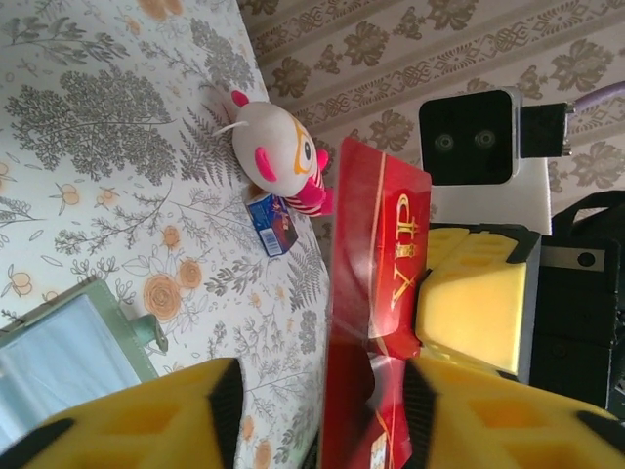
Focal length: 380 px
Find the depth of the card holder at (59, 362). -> around 224 mm
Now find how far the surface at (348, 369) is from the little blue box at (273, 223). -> around 397 mm
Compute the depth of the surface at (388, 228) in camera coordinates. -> around 91 mm
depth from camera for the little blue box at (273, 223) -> around 469 mm
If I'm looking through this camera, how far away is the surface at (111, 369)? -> around 257 mm
